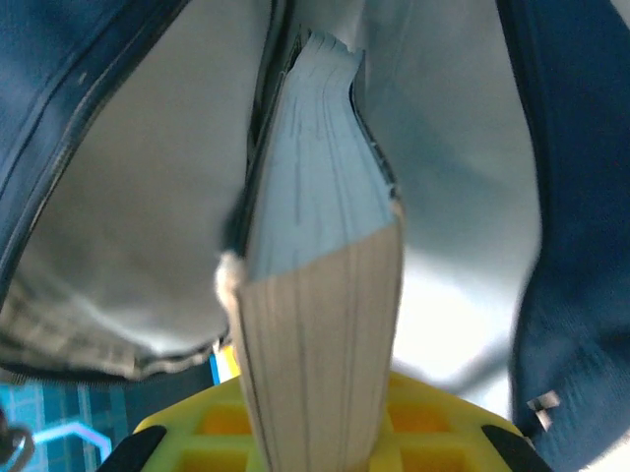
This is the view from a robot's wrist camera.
how far away is the point at 409,428 from the camera in this shot
(in m) Digits only. -> 0.071
Can you estimate how far the point at 398,239 is from the point at 183,419 (m)? Digits only. -> 0.047
How far into the scene is the point at 318,363, counting from the camera (m)? Digits only. -> 0.051
I'd like the distance from the camera to the point at 186,411. (in m) Digits only. -> 0.068
